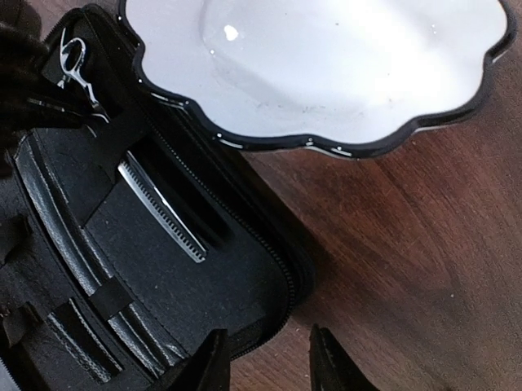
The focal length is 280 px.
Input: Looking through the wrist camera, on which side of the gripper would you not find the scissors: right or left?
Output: right
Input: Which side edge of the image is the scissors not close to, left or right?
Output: right
